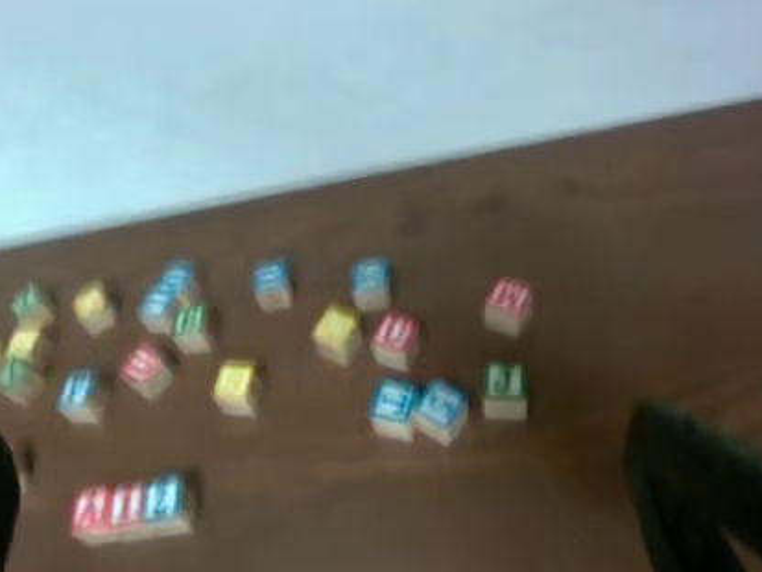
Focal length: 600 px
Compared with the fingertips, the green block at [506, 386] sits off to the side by 0.150 meters right.
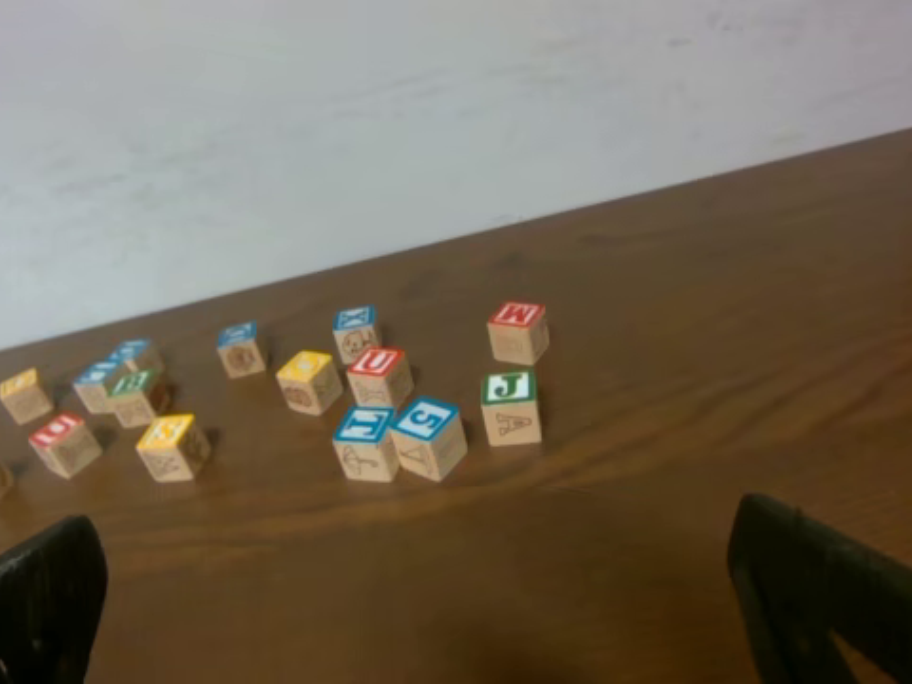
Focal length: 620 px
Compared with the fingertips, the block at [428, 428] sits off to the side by 0.012 meters right.
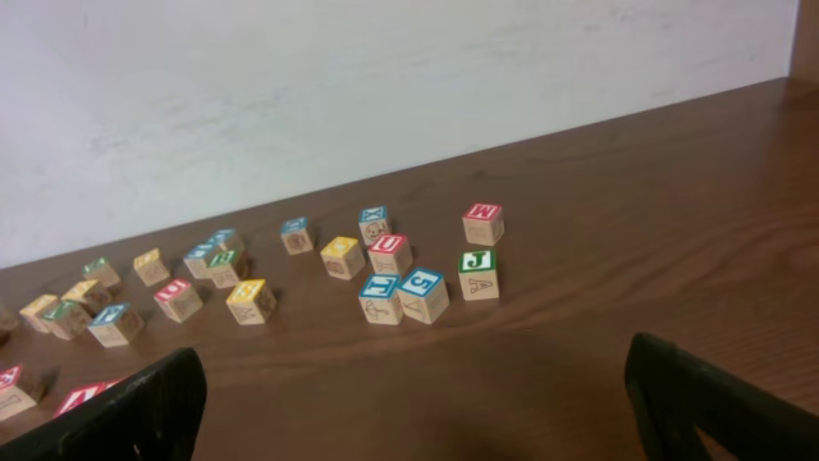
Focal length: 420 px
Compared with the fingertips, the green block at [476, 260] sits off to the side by 0.058 meters right.
